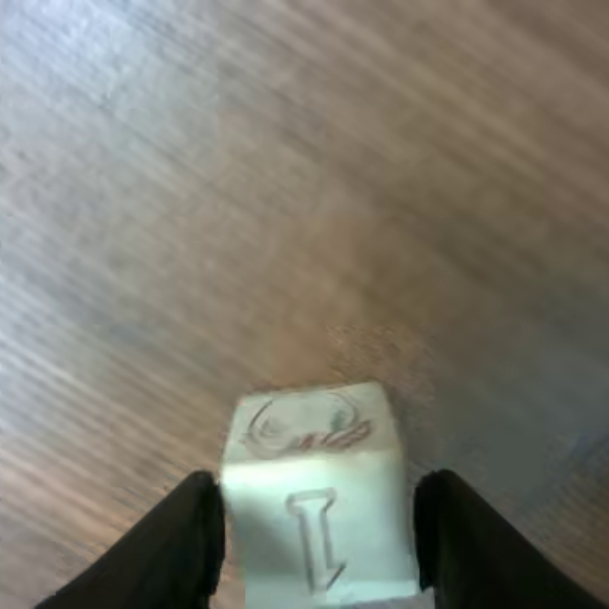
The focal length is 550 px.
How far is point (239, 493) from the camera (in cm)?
8.7
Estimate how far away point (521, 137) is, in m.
0.108
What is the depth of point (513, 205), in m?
0.111
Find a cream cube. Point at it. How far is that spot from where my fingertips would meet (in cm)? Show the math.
Where the fingertips would meet: pixel (323, 500), depth ~ 9.5 cm
Cream cube: pixel (313, 464), depth ~ 8.6 cm
Ahead = object depth - fingertip depth = 8.6 - 9.5 = -0.9 cm
Right of the fingertips ~ -0.1 cm
Down from the fingertips ~ -0.9 cm
Total distance = sqrt(ahead**2 + right**2 + down**2) = sqrt((-0.9)**2 + (-0.1)**2 + (-0.9)**2) = 1.3 cm
